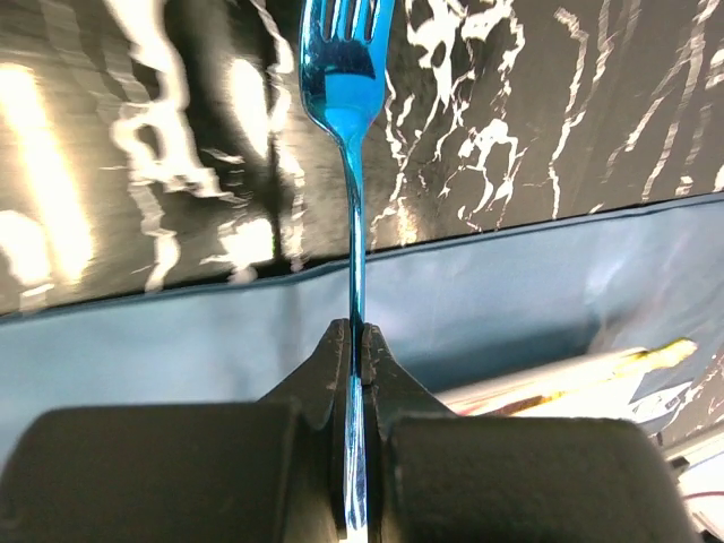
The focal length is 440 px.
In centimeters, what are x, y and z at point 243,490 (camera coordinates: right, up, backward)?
(-0.8, -1.5, -3.0)

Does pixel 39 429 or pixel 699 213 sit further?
pixel 699 213

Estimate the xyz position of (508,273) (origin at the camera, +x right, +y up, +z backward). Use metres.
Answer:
(0.079, 0.001, -0.241)

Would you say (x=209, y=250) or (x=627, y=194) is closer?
(x=209, y=250)

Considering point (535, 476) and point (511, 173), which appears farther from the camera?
point (511, 173)

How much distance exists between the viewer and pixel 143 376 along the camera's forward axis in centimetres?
18.5

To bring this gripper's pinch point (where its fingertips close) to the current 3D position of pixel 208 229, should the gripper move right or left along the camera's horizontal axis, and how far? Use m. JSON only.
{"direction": "left", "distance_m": 0.056}

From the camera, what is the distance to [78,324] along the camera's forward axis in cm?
16.2

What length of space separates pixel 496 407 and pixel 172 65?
236 millimetres

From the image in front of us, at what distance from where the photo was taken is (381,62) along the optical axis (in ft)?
0.392

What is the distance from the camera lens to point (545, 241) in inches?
9.40

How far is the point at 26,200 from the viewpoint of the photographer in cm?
13.7

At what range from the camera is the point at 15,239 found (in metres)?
0.141

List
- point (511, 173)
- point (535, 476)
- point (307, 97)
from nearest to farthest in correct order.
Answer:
point (535, 476) < point (307, 97) < point (511, 173)

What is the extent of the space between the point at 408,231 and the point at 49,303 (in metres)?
0.144

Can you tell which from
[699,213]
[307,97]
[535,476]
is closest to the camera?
[535,476]

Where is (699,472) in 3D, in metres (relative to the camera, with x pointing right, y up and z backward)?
(0.480, -0.281, -0.623)

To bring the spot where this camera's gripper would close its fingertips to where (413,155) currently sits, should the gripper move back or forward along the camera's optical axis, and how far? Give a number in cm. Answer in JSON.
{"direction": "forward", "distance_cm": 3.2}

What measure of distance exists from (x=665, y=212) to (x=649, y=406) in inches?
10.01

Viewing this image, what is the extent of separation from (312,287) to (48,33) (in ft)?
0.398

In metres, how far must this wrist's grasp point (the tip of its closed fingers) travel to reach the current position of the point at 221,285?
0.065

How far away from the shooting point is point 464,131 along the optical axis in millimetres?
185

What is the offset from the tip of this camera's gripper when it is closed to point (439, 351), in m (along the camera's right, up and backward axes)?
(0.045, -0.024, -0.104)

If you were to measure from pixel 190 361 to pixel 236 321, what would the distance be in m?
0.027

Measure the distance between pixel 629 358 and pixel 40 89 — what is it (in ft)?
1.086

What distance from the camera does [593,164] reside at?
22.5 cm

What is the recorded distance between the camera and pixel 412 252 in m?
0.207
